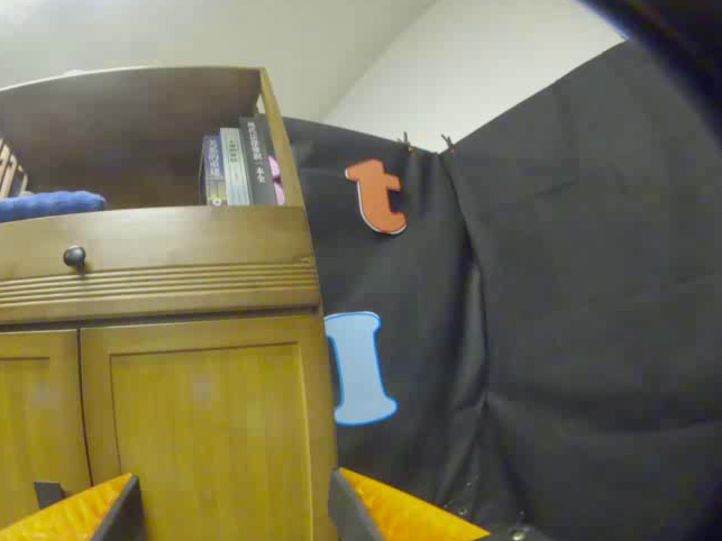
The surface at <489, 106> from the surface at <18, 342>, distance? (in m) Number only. 1.667
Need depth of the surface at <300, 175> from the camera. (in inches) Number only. 40.8
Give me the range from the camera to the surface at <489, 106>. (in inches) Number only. 51.8
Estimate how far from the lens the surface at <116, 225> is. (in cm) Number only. 35.7
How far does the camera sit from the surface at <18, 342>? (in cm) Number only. 24.5
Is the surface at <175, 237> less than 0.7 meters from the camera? yep
